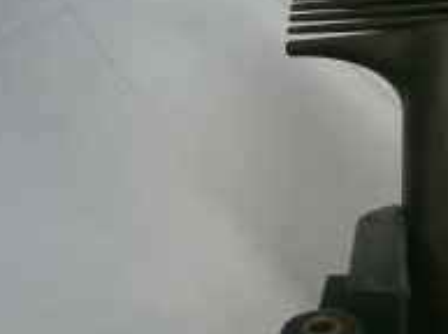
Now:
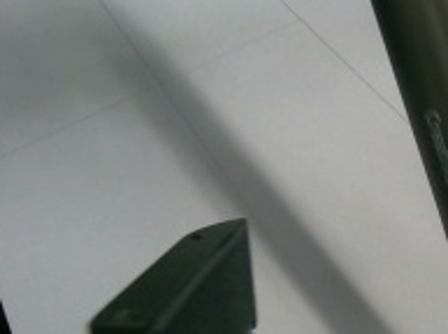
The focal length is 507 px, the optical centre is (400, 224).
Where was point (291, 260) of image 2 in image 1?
[201, 169]
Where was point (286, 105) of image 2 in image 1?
[198, 23]
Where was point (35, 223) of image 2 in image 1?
out of view
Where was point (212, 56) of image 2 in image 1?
out of view
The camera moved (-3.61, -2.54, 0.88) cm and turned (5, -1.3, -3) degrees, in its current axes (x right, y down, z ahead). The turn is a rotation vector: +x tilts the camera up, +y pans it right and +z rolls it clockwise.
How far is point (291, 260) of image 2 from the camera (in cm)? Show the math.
Same point in image 1: (201, 169)
Lens distortion: small
With the camera's turn undone = (201, 169) rotated by (-5, 1.3, 3) degrees = (217, 204)
Parallax in x = 217 - 291 = -74 px
Pixels from centre = 217 - 400 = -183 px
Depth = (focal length * move right - pixels from centre * move ahead) / parallax = (507 * (-3.61) - (-183) * 0.88) / (-74) = (-1830.27 - (-161.04)) / (-74) = -1669.23 / (-74) = 22.6 cm
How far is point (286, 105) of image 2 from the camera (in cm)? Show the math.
Same point in image 1: (198, 23)
Lens distortion: small
With the camera's turn undone = (198, 23) rotated by (-5, 1.3, 3) degrees = (226, 65)
Parallax in x = 226 - 286 = -60 px
Pixels from centre = 226 - 400 = -174 px
Depth = (focal length * move right - pixels from centre * move ahead) / parallax = (507 * (-3.61) - (-174) * 0.88) / (-60) = (-1830.27 - (-153.12)) / (-60) = -1677.15 / (-60) = 28.0 cm
